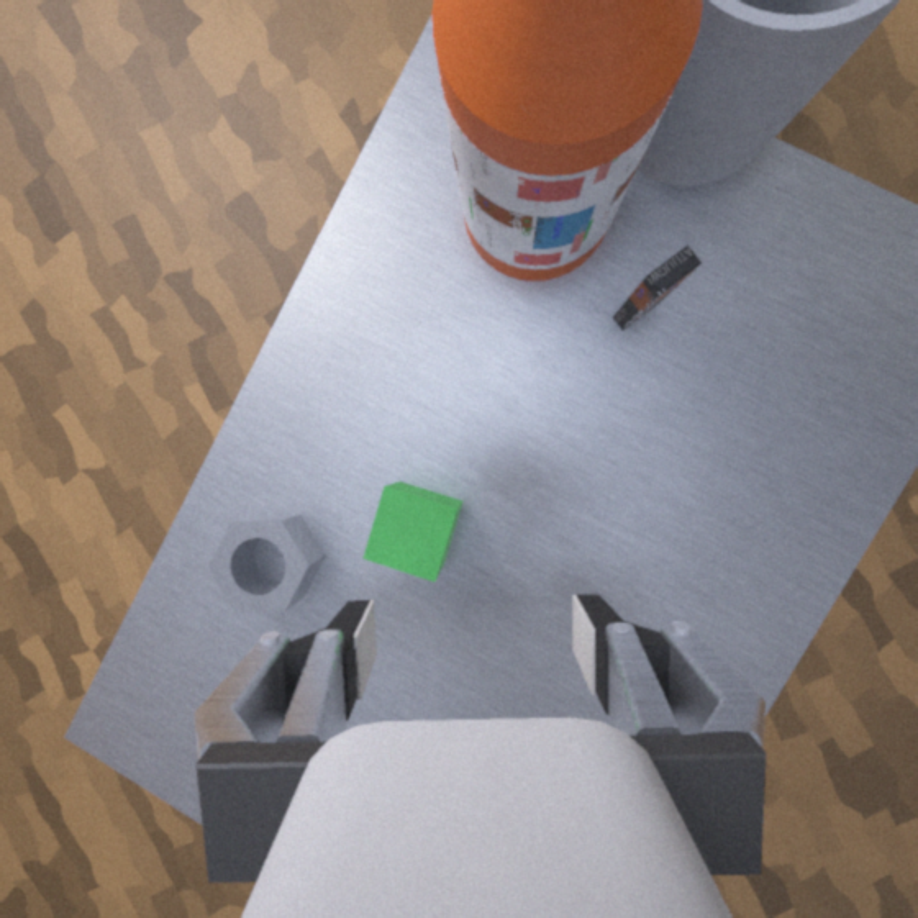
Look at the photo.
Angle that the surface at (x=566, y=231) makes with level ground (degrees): 90
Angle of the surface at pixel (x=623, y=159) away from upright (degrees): 0
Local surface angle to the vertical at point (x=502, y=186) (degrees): 0
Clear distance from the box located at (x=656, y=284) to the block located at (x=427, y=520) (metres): 0.101
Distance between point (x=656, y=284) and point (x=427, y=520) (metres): 0.116
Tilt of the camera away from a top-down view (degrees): 5
